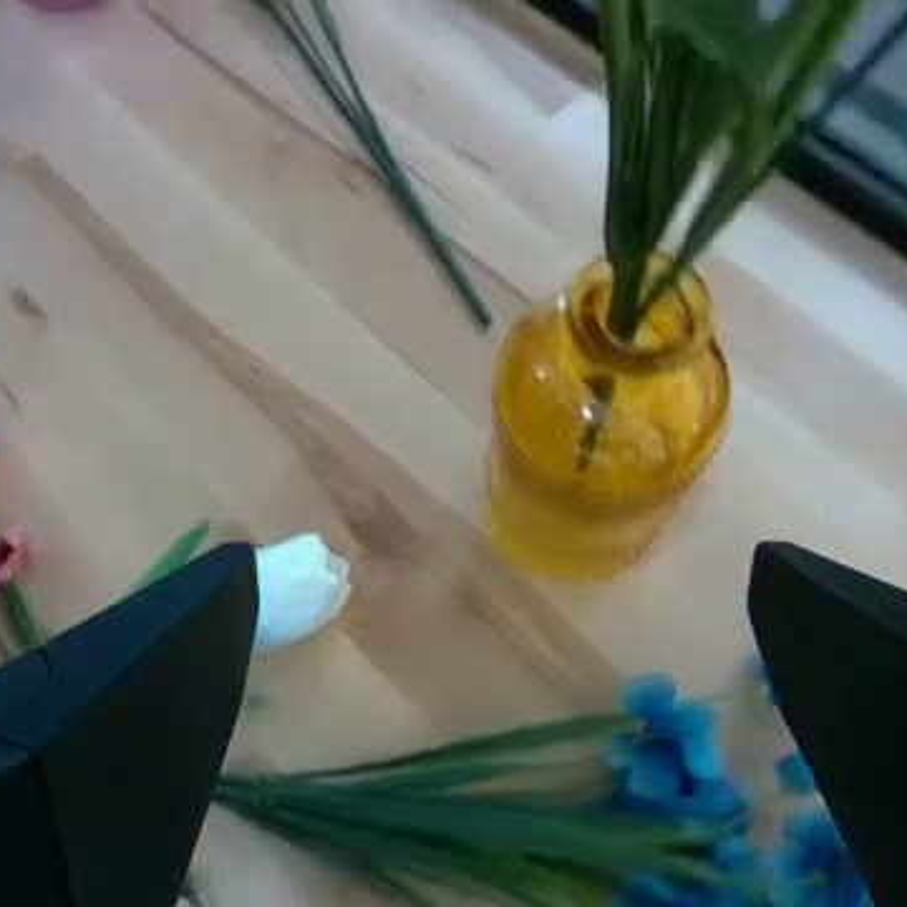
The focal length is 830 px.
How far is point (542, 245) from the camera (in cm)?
35.6
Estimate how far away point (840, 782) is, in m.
0.090
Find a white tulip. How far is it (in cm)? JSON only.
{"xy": [303, 575], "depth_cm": 26.8}
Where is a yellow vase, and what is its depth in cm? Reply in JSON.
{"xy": [610, 404], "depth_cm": 20.8}
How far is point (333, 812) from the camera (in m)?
0.254
